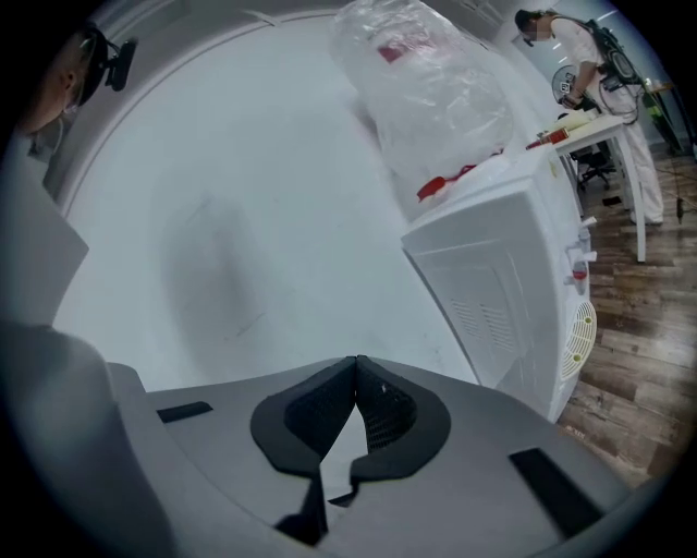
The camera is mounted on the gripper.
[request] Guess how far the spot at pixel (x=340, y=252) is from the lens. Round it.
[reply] 14 inches
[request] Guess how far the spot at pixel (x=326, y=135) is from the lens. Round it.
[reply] 13 inches
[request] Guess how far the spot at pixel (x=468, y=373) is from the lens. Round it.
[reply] 17 inches
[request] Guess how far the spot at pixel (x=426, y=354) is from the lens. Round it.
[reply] 16 inches
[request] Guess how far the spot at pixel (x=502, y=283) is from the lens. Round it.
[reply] 7 inches
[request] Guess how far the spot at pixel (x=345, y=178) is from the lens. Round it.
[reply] 13 inches
